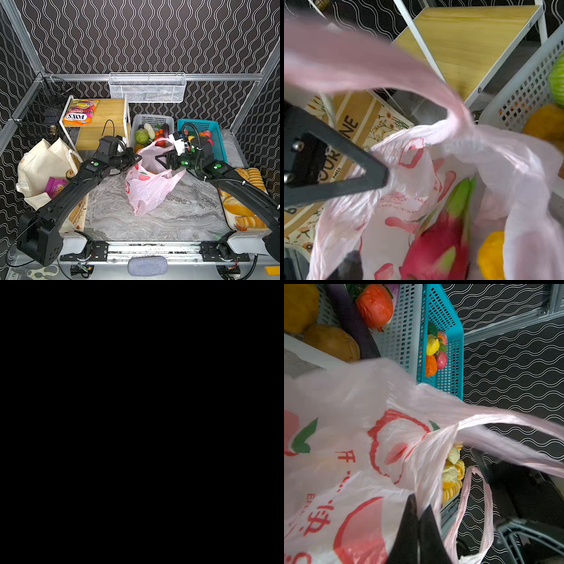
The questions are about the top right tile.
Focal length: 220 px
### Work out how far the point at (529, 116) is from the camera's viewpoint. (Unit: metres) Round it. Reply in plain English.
From the lens, the point at (529, 116) is about 0.37 m away.

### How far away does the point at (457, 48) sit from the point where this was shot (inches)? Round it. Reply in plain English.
The camera is separated from the point at (457, 48) by 14 in.

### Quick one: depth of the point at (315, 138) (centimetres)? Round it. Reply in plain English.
The point at (315, 138) has a depth from the camera of 17 cm.

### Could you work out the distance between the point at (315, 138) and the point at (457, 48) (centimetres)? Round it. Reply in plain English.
As the crow flies, the point at (315, 138) to the point at (457, 48) is 27 cm.

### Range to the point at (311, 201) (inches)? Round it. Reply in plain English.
The camera sees the point at (311, 201) at a depth of 6 in.

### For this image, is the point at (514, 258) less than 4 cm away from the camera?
No

